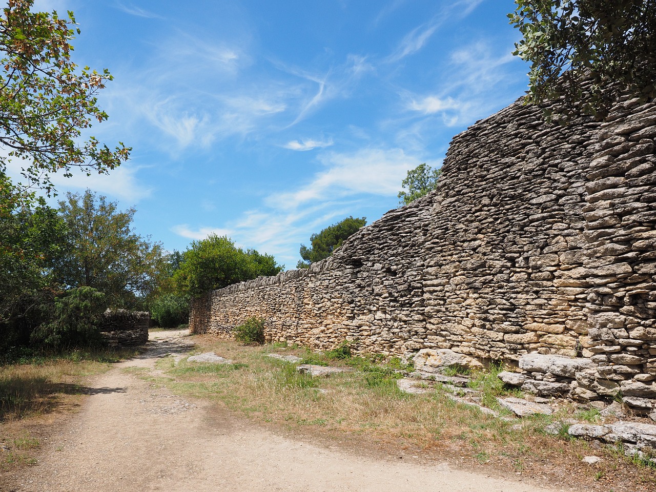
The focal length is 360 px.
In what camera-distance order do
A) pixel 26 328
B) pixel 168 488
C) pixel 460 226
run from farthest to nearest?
pixel 26 328
pixel 460 226
pixel 168 488

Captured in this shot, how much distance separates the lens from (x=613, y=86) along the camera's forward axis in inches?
219

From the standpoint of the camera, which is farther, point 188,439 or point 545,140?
point 545,140

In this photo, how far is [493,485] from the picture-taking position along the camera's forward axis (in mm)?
3756

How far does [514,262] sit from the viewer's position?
7512mm

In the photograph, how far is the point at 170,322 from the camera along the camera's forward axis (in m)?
35.4

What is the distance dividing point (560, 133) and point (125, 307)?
22.8 meters

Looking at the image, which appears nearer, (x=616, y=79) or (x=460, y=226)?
(x=616, y=79)

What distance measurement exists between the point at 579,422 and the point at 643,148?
12.6 ft

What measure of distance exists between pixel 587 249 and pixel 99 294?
16.3 meters

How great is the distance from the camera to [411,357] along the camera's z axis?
374 inches

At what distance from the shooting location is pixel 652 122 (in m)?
4.89

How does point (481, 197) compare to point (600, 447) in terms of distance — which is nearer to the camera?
point (600, 447)

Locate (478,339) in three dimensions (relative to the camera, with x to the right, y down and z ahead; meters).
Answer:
(3.37, 2.10, 8.00)

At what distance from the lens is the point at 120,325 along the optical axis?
1873cm

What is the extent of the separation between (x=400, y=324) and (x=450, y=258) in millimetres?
2522

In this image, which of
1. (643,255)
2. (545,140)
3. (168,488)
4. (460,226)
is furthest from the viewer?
(460,226)

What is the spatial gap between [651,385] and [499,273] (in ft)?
11.2

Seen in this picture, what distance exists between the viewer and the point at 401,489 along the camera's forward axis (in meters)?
3.80

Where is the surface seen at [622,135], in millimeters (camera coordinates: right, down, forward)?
(4266, -1600, 5172)

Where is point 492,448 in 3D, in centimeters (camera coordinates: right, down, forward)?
(208, 257, 452)

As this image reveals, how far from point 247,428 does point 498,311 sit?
5.52m

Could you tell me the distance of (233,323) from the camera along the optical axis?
2123 cm
